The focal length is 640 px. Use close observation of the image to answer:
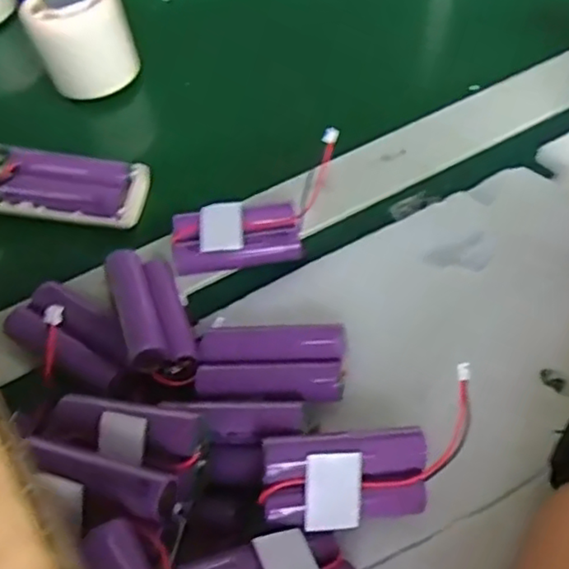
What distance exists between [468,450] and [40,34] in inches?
13.29

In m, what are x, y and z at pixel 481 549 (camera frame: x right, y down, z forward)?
(0.081, 0.109, 0.260)

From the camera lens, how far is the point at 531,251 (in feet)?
1.091

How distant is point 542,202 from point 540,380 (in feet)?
0.347

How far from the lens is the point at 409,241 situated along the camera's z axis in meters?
0.340

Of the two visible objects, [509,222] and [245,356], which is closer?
[245,356]

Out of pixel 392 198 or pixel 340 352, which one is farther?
pixel 392 198

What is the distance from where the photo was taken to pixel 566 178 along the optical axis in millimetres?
357

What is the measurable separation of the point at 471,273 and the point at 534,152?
97 millimetres

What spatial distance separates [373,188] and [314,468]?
0.614 ft

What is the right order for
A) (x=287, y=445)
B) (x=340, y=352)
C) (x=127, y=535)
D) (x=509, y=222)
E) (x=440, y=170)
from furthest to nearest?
(x=440, y=170)
(x=509, y=222)
(x=340, y=352)
(x=287, y=445)
(x=127, y=535)

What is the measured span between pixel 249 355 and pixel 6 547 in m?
0.203

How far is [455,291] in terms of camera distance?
32.2 centimetres

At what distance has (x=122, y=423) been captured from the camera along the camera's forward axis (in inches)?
10.35

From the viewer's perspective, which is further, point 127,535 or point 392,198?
point 392,198

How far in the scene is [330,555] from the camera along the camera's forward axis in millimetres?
248

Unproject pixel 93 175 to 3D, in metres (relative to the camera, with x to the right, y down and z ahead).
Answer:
(-0.108, -0.062, 0.373)

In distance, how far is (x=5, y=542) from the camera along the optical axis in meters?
0.096

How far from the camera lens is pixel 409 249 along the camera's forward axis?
336 millimetres

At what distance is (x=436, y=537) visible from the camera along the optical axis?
10.36 inches

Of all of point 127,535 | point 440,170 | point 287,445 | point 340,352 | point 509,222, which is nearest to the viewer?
point 127,535

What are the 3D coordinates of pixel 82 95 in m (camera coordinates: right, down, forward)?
(-0.129, -0.121, 0.423)
